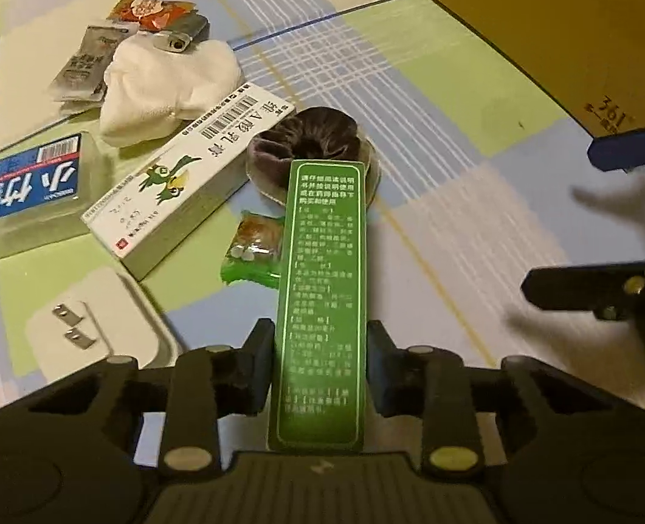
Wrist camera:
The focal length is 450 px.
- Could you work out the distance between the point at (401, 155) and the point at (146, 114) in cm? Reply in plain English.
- The distance of the point at (401, 155) from the point at (146, 114) is about 15.5 centimeters.
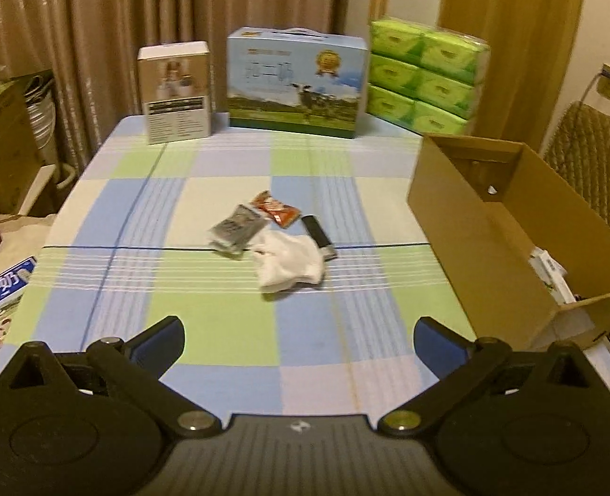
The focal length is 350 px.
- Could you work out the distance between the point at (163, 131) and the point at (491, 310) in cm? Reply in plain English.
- The distance of the point at (163, 131) from the point at (491, 310) is about 65.7 centimeters.
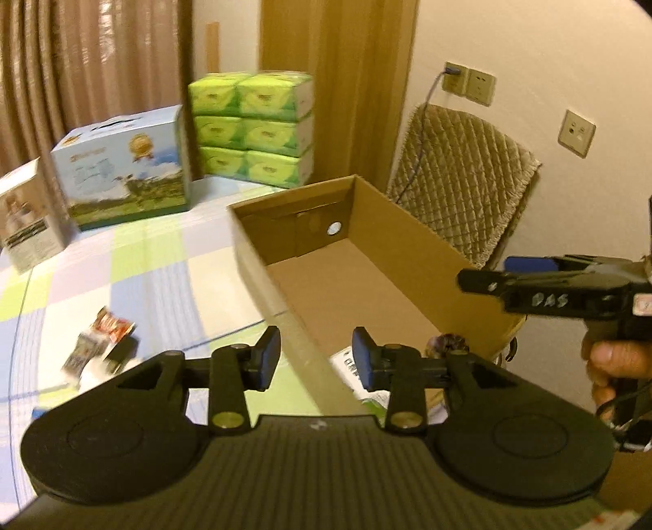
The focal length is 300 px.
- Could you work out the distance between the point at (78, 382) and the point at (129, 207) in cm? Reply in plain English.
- The distance of the point at (78, 382) from the point at (129, 207) is about 38.6 centimeters.
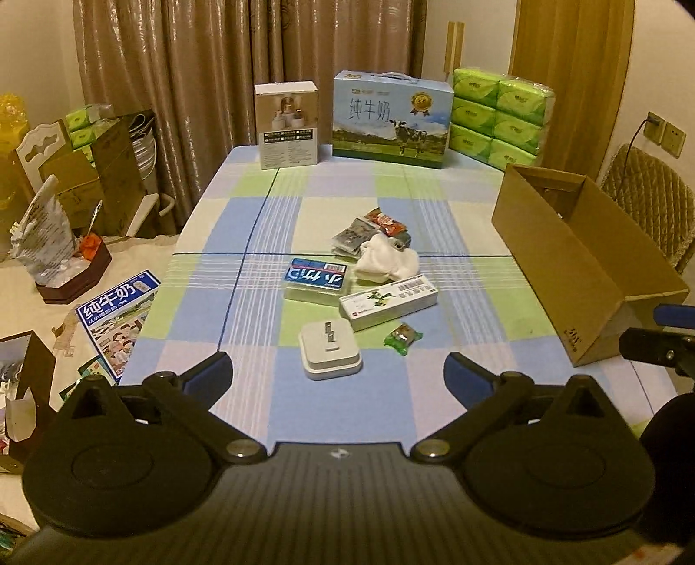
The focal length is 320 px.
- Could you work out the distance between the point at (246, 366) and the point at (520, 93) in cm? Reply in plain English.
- The distance of the point at (246, 366) from the point at (520, 93) is about 81.9 centimeters.
